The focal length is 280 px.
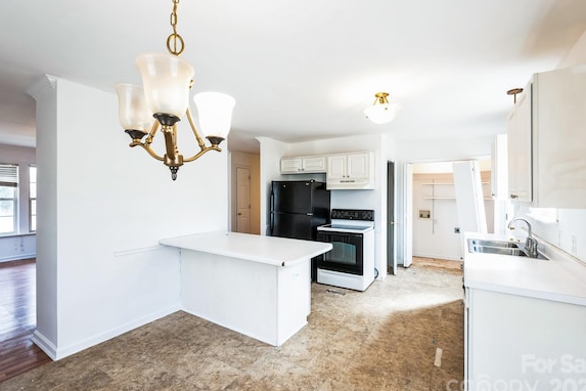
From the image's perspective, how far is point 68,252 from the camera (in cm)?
241

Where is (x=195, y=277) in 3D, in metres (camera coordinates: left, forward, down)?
(1.11, 3.18, 0.94)

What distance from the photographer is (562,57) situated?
1.89m

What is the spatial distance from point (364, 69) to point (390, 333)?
2.45 meters

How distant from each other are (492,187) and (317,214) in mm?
2455

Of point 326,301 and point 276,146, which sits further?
point 276,146

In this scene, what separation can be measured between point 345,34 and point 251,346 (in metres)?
2.60

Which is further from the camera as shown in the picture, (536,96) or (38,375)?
(38,375)

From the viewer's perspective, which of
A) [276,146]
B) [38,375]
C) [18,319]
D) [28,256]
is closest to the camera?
[38,375]

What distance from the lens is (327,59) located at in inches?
78.8

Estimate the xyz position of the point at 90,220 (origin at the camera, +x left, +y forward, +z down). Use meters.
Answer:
(1.83, 2.55, 0.23)

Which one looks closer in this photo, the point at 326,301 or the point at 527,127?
the point at 527,127

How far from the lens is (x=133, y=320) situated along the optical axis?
287cm

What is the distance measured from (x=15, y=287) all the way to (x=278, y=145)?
458 cm

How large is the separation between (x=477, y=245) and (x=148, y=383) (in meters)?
3.21

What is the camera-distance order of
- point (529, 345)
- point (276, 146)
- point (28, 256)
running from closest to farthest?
point (529, 345) → point (276, 146) → point (28, 256)

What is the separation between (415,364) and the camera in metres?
2.19

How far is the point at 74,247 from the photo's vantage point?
2.45 meters

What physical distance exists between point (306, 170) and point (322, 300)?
2077mm

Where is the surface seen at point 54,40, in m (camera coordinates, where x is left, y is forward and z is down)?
(1.52, 1.80, -0.99)

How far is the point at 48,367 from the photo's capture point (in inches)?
88.9

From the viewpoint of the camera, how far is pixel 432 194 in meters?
5.85

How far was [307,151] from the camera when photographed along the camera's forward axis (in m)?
5.03
